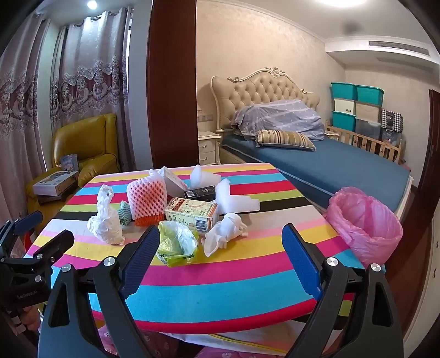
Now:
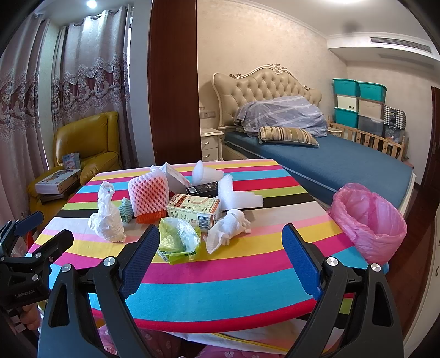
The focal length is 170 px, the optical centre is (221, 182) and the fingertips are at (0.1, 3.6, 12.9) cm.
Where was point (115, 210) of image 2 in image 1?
[114, 213]
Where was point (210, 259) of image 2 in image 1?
[207, 262]
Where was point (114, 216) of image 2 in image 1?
[114, 218]
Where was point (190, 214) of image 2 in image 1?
[188, 217]
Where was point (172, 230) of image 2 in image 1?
[170, 233]
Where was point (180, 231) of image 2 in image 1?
[178, 234]
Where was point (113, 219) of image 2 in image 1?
[113, 222]
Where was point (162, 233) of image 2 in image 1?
[161, 234]
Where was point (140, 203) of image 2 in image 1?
[138, 207]
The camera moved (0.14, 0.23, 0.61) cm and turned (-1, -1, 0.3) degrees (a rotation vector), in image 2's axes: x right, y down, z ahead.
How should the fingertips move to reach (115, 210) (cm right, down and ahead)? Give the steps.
In image 1: (114, 213)
Lens distortion: too large to triangulate
Depth ≈ 28.0 cm
Right of the camera ≈ -20.4 cm
Down from the camera ≈ 5.4 cm
Offset = (right, down, depth) - fingertips = (-20.4, 5.4, 28.0) - (0.1, 3.6, 12.9) = (-20.5, 1.8, 15.1) cm
Would the fingertips close on that exact spot? no
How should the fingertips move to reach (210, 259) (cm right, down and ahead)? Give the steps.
In image 1: (207, 262)
Lens distortion: small
Corrected for the turn = (207, 262) rotated by (1, 1, -0.3) degrees = (210, 258)
Disparity in y = 258 - 259 = -1 px, too small to triangulate
Depth ≈ 26.1 cm
Right of the camera ≈ -1.8 cm
Down from the camera ≈ 12.7 cm
Offset = (right, down, depth) - fingertips = (-1.8, 12.7, 26.1) - (0.1, 3.6, 12.9) = (-1.9, 9.1, 13.2) cm
Would the fingertips close on that exact spot? no
